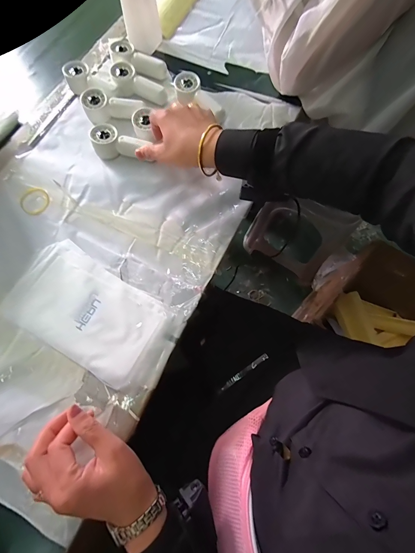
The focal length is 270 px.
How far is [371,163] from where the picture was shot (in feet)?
0.885

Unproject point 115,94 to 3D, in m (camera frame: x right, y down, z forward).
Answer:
(-0.168, -0.331, 0.489)

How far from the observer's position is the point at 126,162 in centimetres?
46.8

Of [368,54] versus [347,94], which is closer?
[368,54]

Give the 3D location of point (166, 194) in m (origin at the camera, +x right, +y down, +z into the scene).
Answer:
(-0.069, -0.138, 0.452)

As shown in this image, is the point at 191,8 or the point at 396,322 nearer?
the point at 191,8

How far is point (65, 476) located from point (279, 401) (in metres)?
0.248

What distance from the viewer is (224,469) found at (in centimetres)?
36.9

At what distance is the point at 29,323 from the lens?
384mm

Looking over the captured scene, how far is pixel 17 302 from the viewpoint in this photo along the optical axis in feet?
1.290

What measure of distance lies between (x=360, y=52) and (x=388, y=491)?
1.841 ft

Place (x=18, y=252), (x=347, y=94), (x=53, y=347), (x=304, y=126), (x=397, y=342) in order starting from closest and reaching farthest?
(x=304, y=126), (x=53, y=347), (x=18, y=252), (x=347, y=94), (x=397, y=342)

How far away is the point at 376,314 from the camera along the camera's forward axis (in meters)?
0.918

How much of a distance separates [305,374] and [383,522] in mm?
165

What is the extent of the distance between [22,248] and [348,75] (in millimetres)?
605

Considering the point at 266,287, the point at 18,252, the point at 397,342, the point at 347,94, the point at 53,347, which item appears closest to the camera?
the point at 53,347

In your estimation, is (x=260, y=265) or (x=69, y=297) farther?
(x=260, y=265)

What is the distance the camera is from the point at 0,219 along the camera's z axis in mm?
435

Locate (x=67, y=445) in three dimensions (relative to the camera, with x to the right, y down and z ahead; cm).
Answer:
(-14.6, 17.7, 28.2)

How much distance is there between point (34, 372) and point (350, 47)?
0.662 meters

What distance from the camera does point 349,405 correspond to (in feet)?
0.766

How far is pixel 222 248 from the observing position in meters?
0.422

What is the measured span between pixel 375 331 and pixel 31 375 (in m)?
0.955
